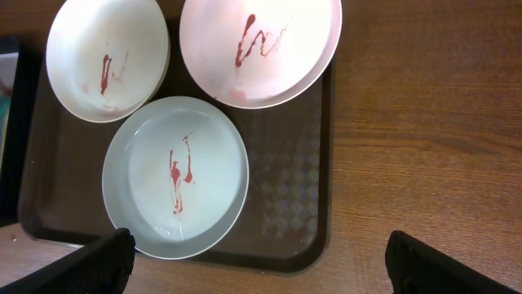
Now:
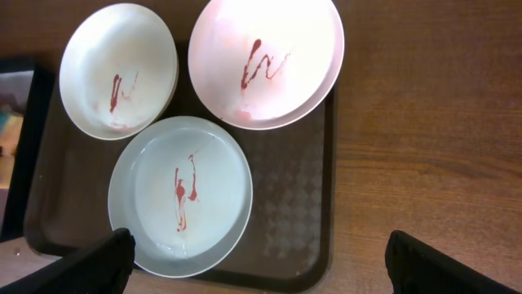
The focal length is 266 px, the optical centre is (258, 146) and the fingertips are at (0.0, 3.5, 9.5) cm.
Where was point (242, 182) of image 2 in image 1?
[238, 163]
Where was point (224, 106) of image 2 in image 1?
[218, 86]
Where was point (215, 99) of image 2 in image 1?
[209, 78]
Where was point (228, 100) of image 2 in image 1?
[222, 80]
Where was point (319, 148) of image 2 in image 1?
[316, 126]
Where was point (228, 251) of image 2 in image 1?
[225, 233]
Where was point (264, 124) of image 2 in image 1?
[260, 103]
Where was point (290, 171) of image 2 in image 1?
[287, 151]
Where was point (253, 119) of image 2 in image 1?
[248, 98]
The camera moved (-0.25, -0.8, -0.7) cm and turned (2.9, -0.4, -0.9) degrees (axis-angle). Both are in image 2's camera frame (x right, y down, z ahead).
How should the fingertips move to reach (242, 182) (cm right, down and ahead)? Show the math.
Same point in image 1: (238, 163)
Lens distortion: small
With the camera's turn undone = (238, 163) rotated by (-2.9, 0.4, 0.9) degrees = (239, 176)
Shift in y = 176 - 182 = -6 px, too small to triangulate
Depth by eye ≈ 31.3 cm
Right of the camera = (x - centre x) × depth / focal length = (242 - 258) × 31.3 / 266 = -1.9 cm
Down from the camera = (y - centre y) × depth / focal length = (182 - 146) × 31.3 / 266 = 4.2 cm
From the fingertips = (right, down, depth) - fingertips = (-1.9, 4.2, 31.3) - (0.0, 3.5, 9.5) = (-1.9, 0.7, 21.8) cm
Between the fingers? no
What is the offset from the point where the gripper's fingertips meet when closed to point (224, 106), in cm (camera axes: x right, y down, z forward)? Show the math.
Same point in image 1: (218, 86)
Lens distortion: small
With the camera's turn undone = (218, 86) rotated by (-2.9, 0.4, 0.9) degrees = (221, 99)
Shift in y = 99 - 106 = -7 px, too small to triangulate
Depth by eye ≈ 32.8 cm
Right of the camera = (x - centre x) × depth / focal length = (224 - 258) × 32.8 / 266 = -4.2 cm
Down from the camera = (y - centre y) × depth / focal length = (106 - 146) × 32.8 / 266 = -4.9 cm
From the fingertips = (right, down, depth) - fingertips = (-4.2, -4.9, 32.8) - (0.0, 3.5, 9.5) = (-4.2, -8.4, 23.3) cm
Between the fingers? no
